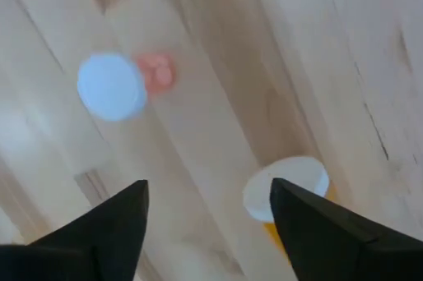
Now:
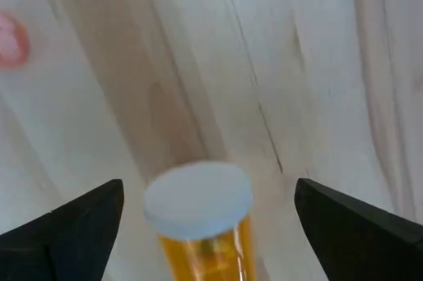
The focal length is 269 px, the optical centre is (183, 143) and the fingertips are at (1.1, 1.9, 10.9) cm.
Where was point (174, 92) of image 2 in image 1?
[287, 94]
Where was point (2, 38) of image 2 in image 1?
[162, 71]
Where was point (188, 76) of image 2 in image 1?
[297, 81]
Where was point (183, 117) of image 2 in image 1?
[294, 115]
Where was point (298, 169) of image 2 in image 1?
[405, 156]
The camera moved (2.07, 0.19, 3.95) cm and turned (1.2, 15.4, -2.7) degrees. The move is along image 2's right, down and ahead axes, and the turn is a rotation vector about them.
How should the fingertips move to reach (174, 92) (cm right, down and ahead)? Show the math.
Same point in image 1: (287, 94)
Lens distortion: small
With the camera's turn undone = (287, 94) rotated by (-1.2, -15.4, 2.7) degrees = (212, 106)
Parallax in x = 212 - 174 = 38 px
Pixels from centre = 212 - 183 = 29 px
Depth = (focal length * move right - pixels from centre * move ahead) / parallax = (269 * 2.07 - 29 * 3.95) / 38 = (556.83 - 114.55) / 38 = 442.28 / 38 = 11.6 cm
Right of the camera = (x - centre x) * depth / focal length = (174 - 183) * 11.6 / 269 = -0.4 cm
Down from the camera = (y - centre y) * depth / focal length = (92 - 143) * 11.6 / 269 = -2.2 cm
Offset = (right, down, depth) - fingertips = (-0.4, -2.2, 11.6) - (1.1, 1.9, 10.9) = (-1.5, -4.1, 0.7) cm
Between the fingers? no
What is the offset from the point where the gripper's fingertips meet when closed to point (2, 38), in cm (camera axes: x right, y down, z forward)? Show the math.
Same point in image 1: (162, 71)
Lens distortion: small
With the camera's turn undone = (162, 71) rotated by (-1.2, -15.4, 2.7) degrees = (90, 70)
Parallax in x = 90 - 2 = 88 px
Pixels from centre = 90 - 183 = -93 px
Depth = (focal length * move right - pixels from centre * move ahead) / parallax = (269 * 2.07 - (-93) * 3.95) / 88 = (556.83 - (-367.35)) / 88 = 924.18 / 88 = 10.5 cm
Right of the camera: about -7.2 cm
Down from the camera: about -4.2 cm
Offset = (right, down, depth) - fingertips = (-7.2, -4.2, 10.5) - (1.1, 1.9, 10.9) = (-8.3, -6.1, -0.4) cm
Between the fingers? no
